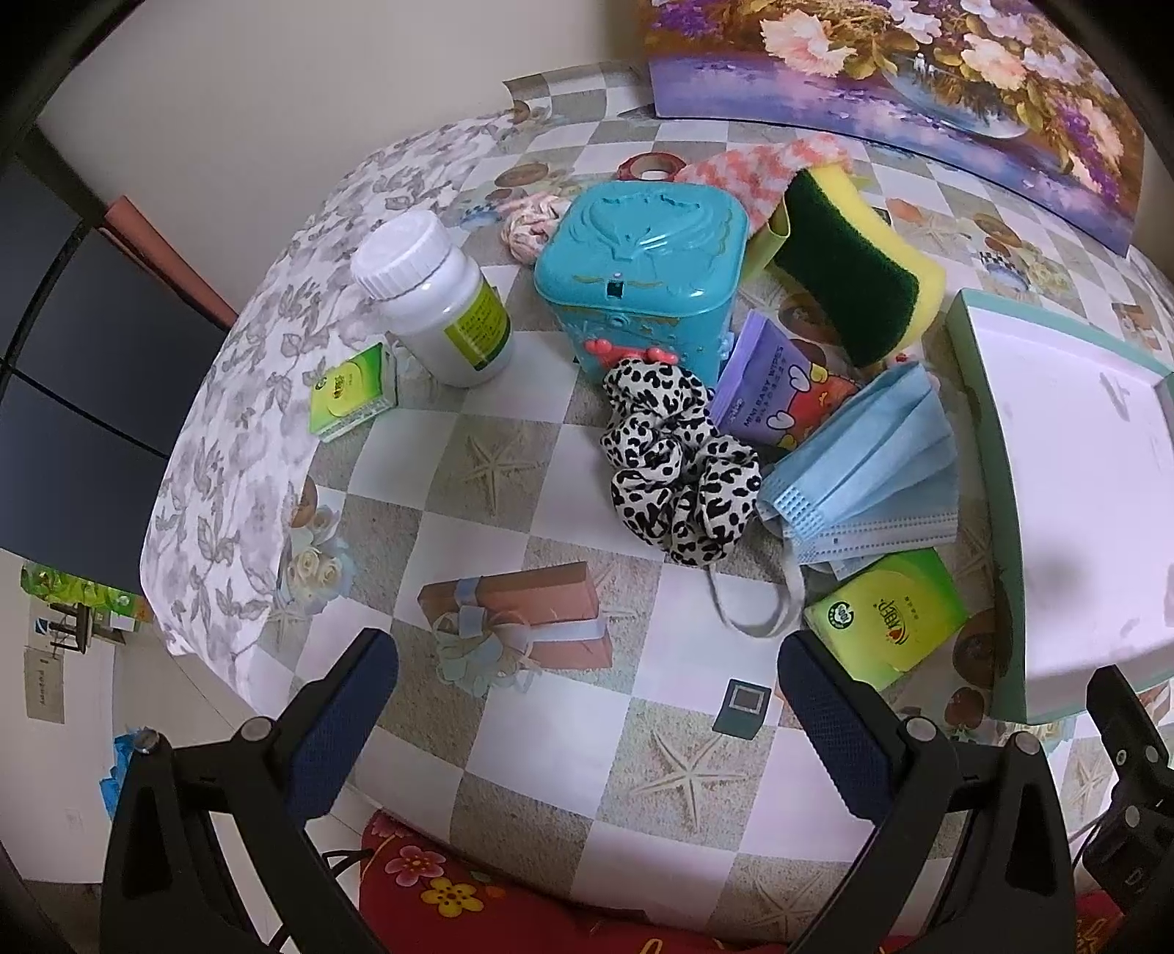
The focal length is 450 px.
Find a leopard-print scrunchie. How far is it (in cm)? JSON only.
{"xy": [687, 485], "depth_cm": 18.2}
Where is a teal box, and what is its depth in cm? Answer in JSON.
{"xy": [642, 263], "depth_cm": 15.0}
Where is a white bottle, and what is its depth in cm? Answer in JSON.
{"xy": [438, 303], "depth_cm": 19.5}
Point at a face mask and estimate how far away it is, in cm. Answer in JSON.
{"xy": [890, 442], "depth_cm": 13.9}
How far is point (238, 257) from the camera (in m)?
0.800
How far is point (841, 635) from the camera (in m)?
0.149
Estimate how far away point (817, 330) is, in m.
0.217
